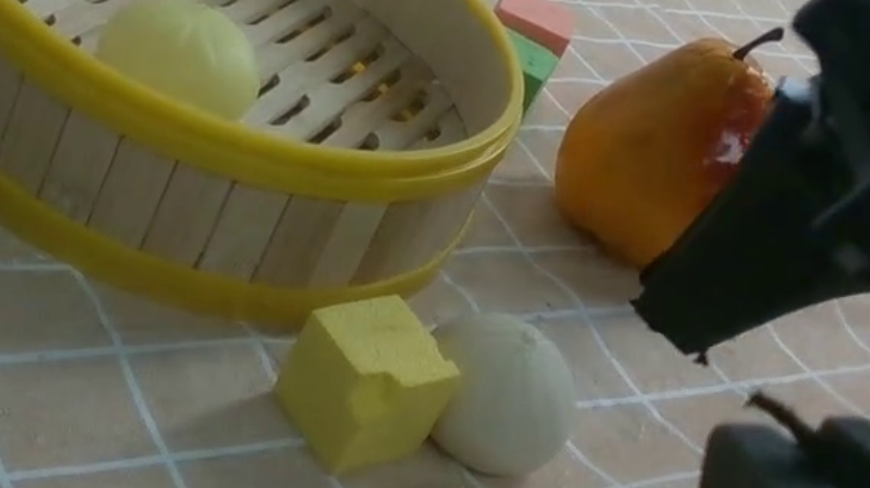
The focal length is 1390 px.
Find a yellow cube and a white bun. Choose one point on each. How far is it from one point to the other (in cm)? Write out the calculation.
Yellow cube: pixel (365, 379), depth ~ 38.9 cm
White bun: pixel (508, 393), depth ~ 40.0 cm
Offset across the image ~ 4.2 cm
Depth offset = 40.0 - 38.9 = 1.1 cm
Distance = sqrt(offset across the image**2 + depth offset**2) = sqrt(4.2**2 + 1.1**2) = 4.3 cm
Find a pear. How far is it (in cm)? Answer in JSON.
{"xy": [655, 145], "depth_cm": 52.4}
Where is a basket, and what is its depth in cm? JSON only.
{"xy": [214, 140], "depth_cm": 40.1}
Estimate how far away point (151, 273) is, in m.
0.427
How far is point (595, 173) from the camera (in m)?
0.537
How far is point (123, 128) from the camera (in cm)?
40.2
